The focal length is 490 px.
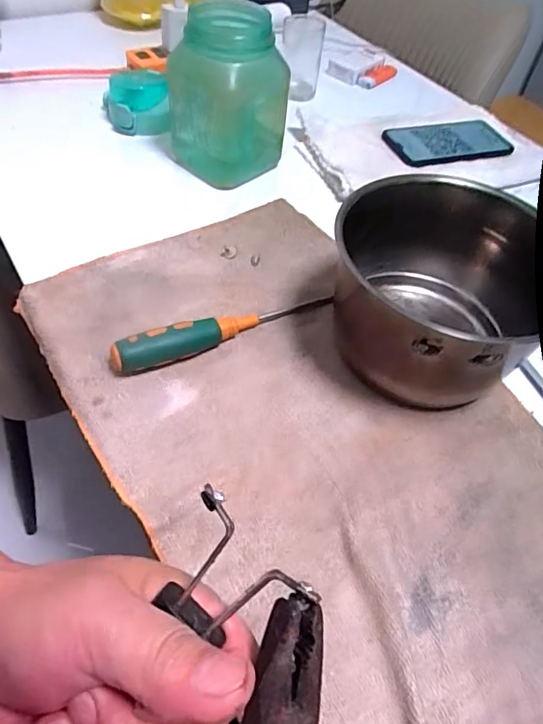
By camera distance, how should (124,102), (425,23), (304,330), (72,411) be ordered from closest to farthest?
(72,411) < (304,330) < (124,102) < (425,23)

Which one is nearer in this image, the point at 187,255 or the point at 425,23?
the point at 187,255

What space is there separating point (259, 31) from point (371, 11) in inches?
25.99

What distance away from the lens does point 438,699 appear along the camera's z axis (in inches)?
10.61

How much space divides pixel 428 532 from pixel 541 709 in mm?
107

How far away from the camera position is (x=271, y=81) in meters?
0.492

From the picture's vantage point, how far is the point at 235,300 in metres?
0.442

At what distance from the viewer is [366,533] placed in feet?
1.041

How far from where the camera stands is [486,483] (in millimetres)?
350

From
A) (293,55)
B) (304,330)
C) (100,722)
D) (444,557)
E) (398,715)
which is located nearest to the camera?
(100,722)

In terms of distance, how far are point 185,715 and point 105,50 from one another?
37.66 inches

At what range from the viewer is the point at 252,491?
329 millimetres

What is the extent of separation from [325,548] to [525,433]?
187mm

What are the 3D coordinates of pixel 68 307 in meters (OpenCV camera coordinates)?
(-0.172, -0.047, 0.413)

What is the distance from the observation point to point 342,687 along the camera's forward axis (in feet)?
0.882

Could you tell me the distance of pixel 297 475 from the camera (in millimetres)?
340

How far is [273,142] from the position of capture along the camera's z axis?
0.554m

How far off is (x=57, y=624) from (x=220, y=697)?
0.060 meters

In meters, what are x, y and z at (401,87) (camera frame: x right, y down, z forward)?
(0.201, -0.424, 0.751)

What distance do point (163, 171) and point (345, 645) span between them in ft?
1.908

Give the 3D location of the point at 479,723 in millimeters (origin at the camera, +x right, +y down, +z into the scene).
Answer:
(112, 194, 261)

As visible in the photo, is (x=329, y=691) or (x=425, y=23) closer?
(x=329, y=691)

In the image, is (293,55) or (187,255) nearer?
(187,255)
